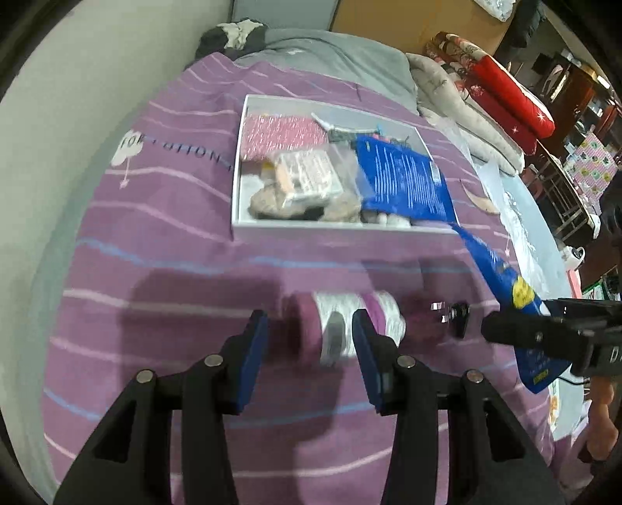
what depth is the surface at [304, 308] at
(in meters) 0.142 meters
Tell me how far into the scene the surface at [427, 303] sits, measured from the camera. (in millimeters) 177 millimeters
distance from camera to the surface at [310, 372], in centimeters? 15.8 centimeters
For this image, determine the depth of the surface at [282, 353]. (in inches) 6.3 inches
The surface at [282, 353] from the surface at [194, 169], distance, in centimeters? 18.0 centimeters
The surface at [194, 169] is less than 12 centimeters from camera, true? no
